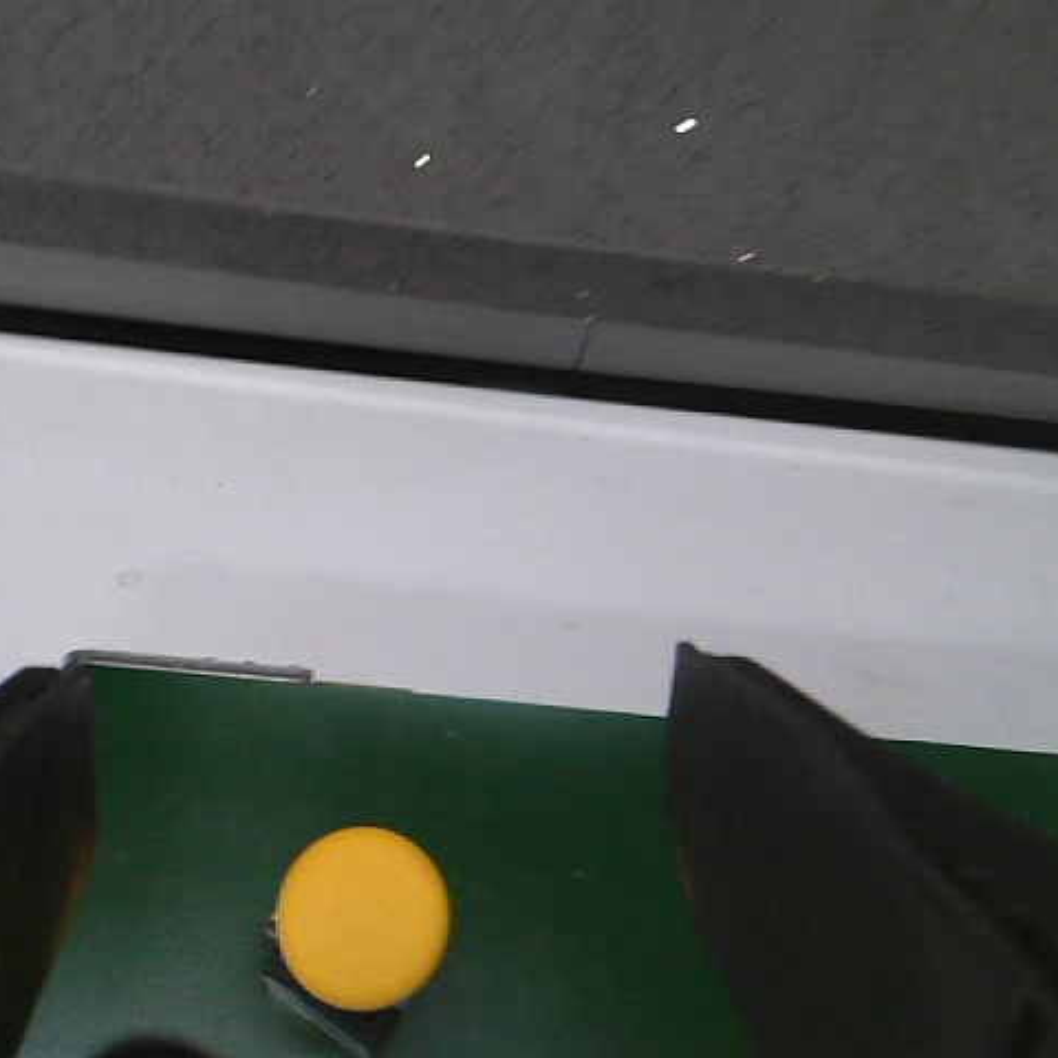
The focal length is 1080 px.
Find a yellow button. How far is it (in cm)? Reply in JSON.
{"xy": [360, 918], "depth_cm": 23.5}
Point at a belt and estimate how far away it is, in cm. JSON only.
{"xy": [554, 818], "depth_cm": 32.5}
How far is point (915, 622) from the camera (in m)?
0.447
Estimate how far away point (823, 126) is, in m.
0.428
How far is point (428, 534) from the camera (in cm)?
45.6
